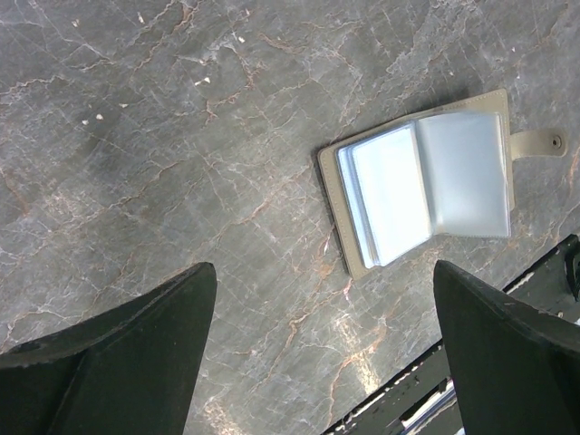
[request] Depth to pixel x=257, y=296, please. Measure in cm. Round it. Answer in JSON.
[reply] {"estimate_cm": 28}
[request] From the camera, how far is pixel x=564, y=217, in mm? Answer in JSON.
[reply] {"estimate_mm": 394}
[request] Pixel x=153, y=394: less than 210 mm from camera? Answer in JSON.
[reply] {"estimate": true}
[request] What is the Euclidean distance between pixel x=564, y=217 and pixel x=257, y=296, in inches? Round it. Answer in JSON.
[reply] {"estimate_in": 14}
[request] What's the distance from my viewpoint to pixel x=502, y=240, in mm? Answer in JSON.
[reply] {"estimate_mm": 363}
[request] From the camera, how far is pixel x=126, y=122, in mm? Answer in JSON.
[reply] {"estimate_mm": 221}
